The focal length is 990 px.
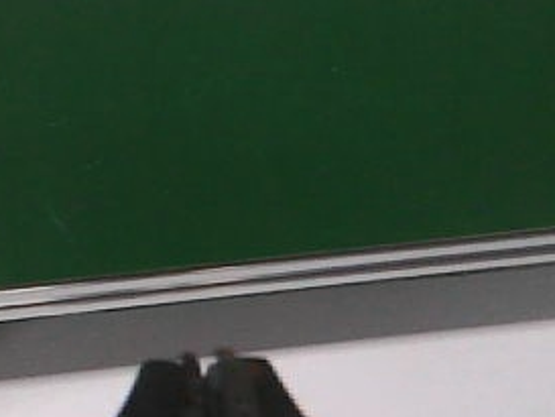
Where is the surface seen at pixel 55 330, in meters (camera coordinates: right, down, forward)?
(-0.088, 0.049, 0.392)

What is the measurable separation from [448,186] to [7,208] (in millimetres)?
155

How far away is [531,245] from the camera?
1.161 feet

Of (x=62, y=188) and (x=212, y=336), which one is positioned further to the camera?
(x=212, y=336)

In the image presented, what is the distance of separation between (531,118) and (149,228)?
0.487ft

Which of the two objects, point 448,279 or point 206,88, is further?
point 448,279

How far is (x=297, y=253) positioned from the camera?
0.338 metres

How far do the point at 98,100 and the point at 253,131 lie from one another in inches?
2.33

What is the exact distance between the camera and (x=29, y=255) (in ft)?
1.081

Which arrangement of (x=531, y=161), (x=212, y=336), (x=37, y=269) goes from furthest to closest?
1. (x=212, y=336)
2. (x=531, y=161)
3. (x=37, y=269)

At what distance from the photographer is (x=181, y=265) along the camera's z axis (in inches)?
13.08

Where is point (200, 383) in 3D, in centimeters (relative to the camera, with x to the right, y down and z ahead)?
(-0.9, 2.0, 11.4)

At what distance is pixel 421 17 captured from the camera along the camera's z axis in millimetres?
403

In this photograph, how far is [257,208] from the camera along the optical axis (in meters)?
0.347

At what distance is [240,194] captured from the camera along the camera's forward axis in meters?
0.350

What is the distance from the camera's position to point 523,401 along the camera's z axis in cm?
39.3

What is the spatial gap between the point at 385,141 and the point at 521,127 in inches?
2.02

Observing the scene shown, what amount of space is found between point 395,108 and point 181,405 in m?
0.285

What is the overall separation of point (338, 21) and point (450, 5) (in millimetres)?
46

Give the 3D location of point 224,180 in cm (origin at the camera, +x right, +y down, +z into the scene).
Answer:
(-1.9, -1.0, 35.3)

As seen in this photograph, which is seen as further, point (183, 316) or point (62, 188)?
point (183, 316)

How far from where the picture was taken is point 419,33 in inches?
15.68

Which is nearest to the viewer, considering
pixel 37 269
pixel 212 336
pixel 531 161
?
pixel 37 269
